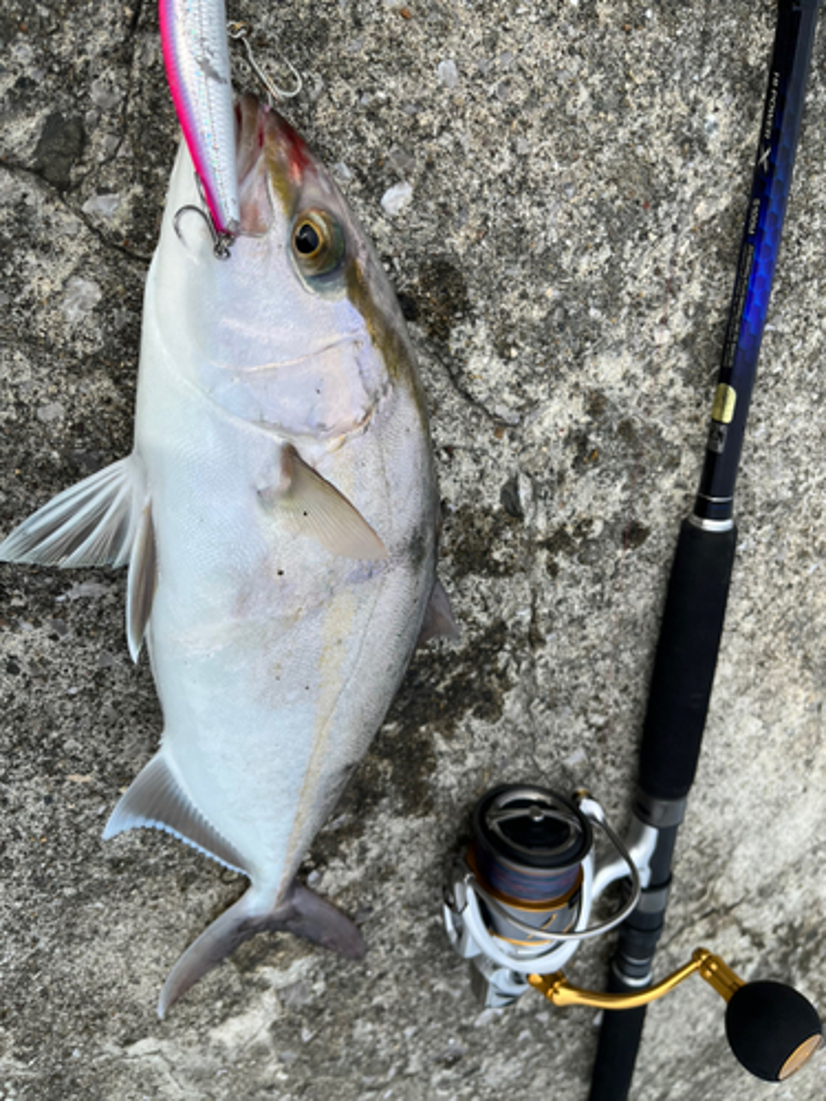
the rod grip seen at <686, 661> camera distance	51 cm.
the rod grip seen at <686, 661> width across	3 cm.
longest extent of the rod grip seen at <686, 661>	14 cm.
